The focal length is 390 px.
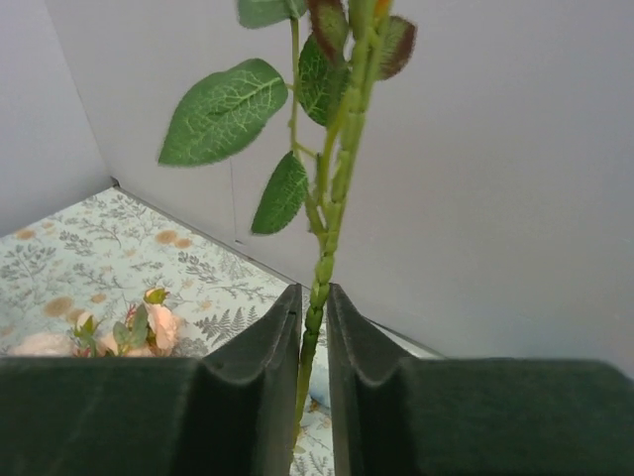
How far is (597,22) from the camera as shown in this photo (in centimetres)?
28.3

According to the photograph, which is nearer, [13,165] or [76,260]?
[76,260]

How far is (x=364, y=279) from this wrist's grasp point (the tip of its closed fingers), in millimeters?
419

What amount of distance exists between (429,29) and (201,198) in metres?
0.479

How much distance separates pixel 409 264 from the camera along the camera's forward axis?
0.501 m

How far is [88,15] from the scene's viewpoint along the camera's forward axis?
618 mm

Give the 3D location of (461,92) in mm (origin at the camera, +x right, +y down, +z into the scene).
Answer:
(134, -140, 362)

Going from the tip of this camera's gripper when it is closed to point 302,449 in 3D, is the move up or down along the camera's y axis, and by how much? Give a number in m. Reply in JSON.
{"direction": "down", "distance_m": 0.208}

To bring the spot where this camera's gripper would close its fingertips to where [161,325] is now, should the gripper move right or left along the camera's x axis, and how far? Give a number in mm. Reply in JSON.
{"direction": "left", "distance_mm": 188}

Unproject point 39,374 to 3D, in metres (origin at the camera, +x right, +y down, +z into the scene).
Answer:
(-0.024, 0.011, 0.033)

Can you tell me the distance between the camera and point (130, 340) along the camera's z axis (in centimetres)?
46.6

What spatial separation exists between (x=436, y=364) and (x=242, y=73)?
9.6cm

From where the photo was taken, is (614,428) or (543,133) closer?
(614,428)

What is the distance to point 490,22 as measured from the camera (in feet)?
1.050

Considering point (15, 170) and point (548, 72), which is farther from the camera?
point (15, 170)

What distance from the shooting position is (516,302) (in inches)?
17.37

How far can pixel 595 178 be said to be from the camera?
0.334 meters

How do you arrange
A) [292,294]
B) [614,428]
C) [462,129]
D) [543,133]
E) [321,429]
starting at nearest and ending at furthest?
1. [614,428]
2. [292,294]
3. [543,133]
4. [462,129]
5. [321,429]

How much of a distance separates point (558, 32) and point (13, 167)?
2.836 feet

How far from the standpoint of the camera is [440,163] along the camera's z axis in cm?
40.9

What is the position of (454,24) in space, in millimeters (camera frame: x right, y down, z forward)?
(119, -190, 336)

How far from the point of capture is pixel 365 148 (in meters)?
0.451

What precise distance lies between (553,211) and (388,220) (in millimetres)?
179

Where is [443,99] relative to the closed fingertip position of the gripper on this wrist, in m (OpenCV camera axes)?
(0.123, -0.157, 0.225)

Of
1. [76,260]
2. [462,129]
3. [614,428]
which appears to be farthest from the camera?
[76,260]

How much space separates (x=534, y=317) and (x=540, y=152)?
0.637 ft

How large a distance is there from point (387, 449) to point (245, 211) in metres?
0.615
